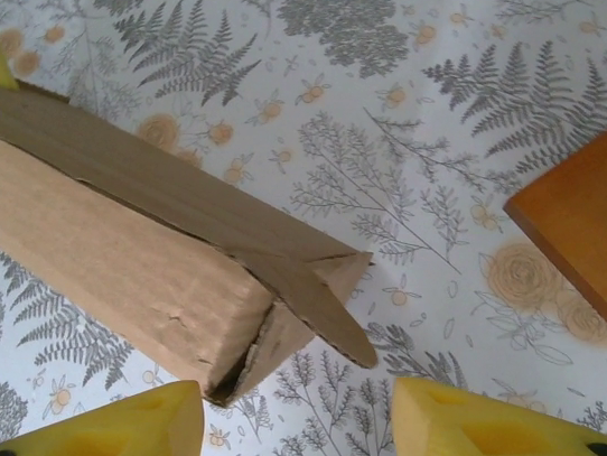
The estimated depth of the spot at pixel (487, 393) from the camera is 10 inches.
Of the spot at pixel (425, 66) and the spot at pixel (539, 253), the one nearer the lens is the spot at pixel (539, 253).
The distance between the camera and the spot at pixel (599, 59) comes out to 12 inches.
The real-world distance between the spot at pixel (539, 253) and the spot at pixel (599, 59) is approximately 6 inches.
The camera is separated from the spot at pixel (474, 26) by 13 inches.
